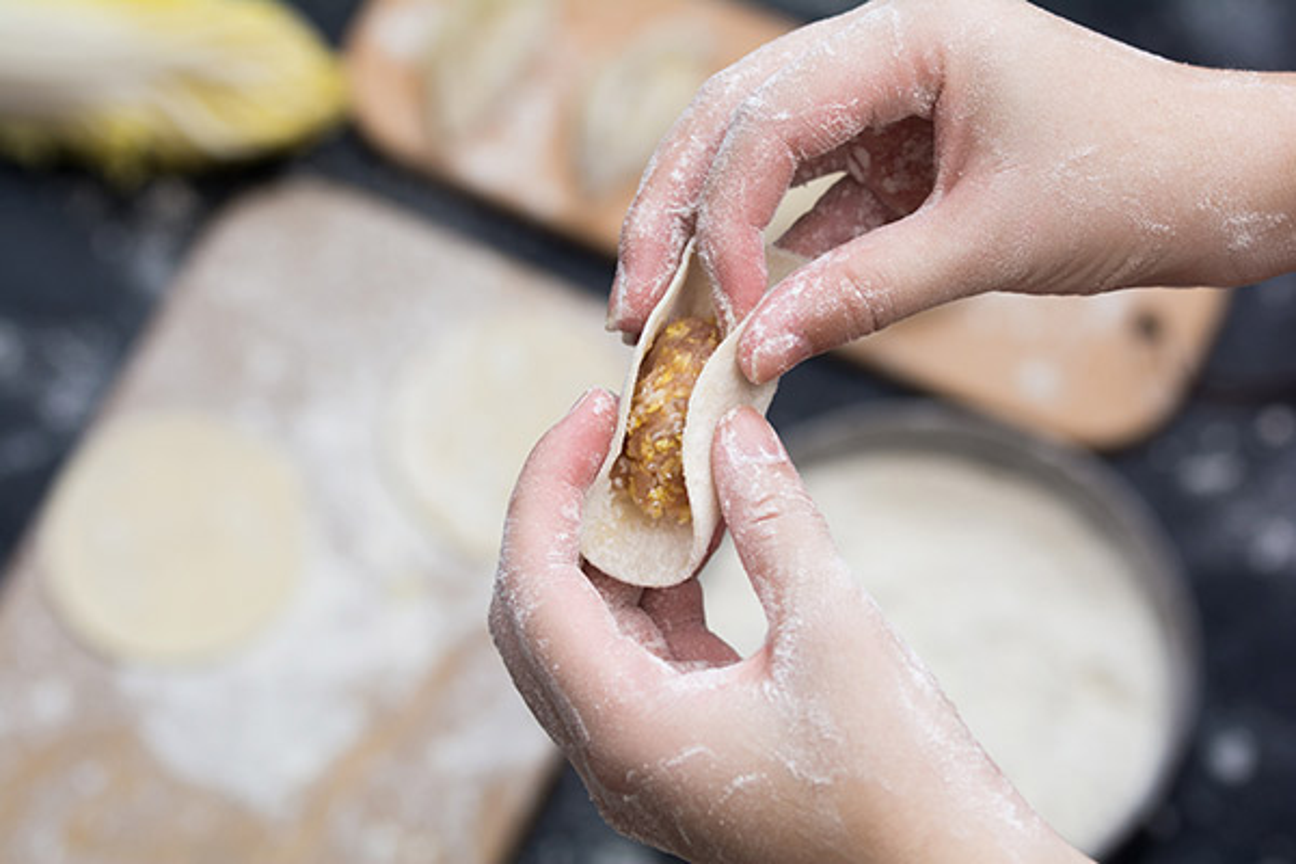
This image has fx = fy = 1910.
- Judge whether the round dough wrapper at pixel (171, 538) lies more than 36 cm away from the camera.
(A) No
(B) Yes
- (B)
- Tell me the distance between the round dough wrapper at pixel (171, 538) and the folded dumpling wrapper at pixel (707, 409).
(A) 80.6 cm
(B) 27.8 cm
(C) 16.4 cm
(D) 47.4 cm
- (B)
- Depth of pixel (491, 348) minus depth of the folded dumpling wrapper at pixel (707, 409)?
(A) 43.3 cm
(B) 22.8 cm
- (B)
